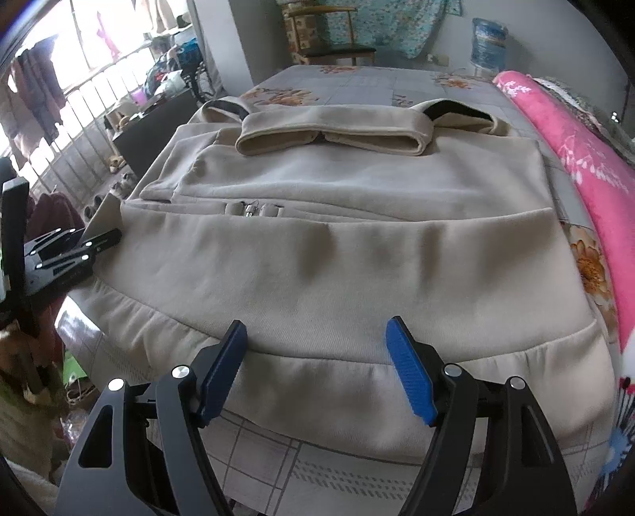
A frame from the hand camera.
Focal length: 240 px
Distance from camera: which is greater, the bed at [357, 83] or the spot at pixel [219, 197]?
The bed at [357, 83].

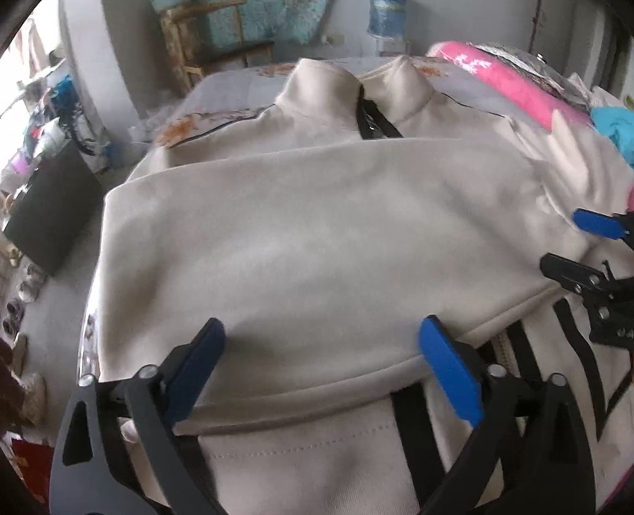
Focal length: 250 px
Distance from camera: which is greater, the spot at pixel [255, 73] or the spot at pixel [453, 198]?
The spot at pixel [255, 73].

